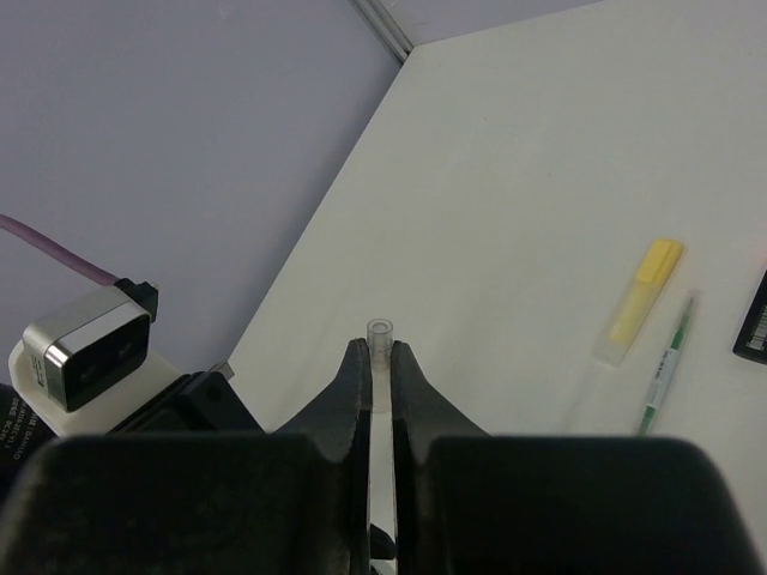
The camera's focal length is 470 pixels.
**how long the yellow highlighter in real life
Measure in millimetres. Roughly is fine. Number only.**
116

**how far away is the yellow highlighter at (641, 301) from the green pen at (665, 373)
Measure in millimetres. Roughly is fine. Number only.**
62

